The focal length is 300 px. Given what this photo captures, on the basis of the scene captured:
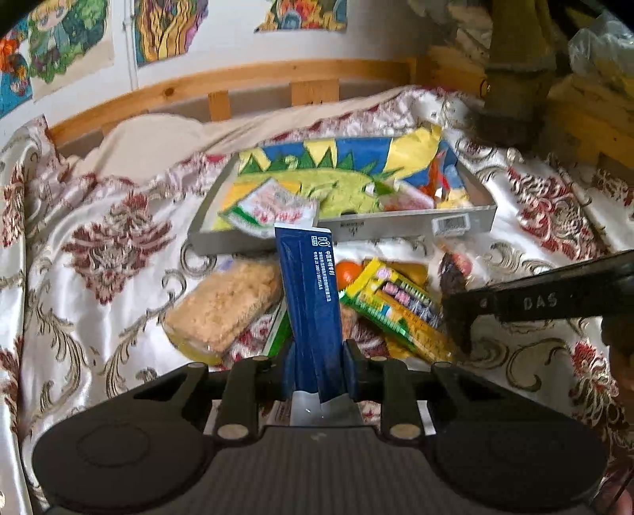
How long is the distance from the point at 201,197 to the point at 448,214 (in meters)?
0.351

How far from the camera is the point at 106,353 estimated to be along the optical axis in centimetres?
21.4

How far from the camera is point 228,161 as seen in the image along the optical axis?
1.577ft

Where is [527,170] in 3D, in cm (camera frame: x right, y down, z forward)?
(32.7, -16.5, 35.7)

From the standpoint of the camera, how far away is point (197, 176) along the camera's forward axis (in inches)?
17.80

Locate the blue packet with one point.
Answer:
(311, 305)

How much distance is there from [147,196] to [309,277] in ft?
1.154

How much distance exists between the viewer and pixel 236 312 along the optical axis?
221mm

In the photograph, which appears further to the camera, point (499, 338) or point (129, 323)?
point (129, 323)

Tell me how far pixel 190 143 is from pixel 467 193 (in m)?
0.484

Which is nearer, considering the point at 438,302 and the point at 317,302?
the point at 317,302

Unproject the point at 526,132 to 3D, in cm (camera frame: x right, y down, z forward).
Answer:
(34.2, -23.6, 35.5)

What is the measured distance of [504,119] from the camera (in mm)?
339

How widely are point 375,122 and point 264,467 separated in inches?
23.35

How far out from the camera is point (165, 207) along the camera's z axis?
0.407m

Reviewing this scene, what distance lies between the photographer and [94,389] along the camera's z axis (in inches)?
6.76

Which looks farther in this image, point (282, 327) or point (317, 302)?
point (282, 327)

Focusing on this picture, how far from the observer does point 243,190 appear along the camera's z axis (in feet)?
1.402
